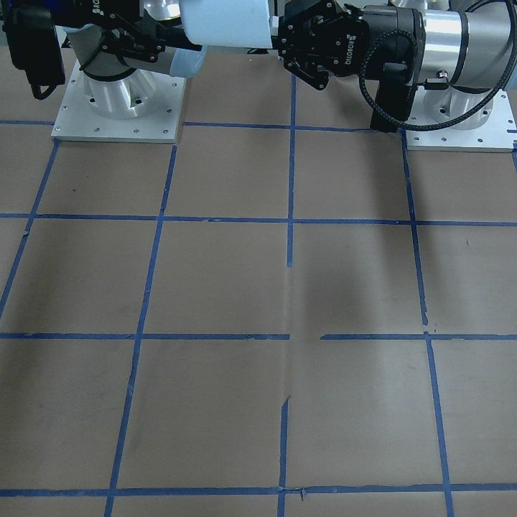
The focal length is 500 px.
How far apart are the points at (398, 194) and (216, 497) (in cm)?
63.8
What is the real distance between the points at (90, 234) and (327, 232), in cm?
44.6
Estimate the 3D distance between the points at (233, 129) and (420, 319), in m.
0.572
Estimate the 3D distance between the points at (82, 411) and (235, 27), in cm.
61.5
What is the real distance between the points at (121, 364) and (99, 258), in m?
0.212
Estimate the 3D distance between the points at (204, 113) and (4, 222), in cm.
45.0
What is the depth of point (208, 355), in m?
0.829
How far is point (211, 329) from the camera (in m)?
0.855
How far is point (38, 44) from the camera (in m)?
0.422
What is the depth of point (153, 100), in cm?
108.6
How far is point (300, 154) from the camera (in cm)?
104.8
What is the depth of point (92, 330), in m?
0.838
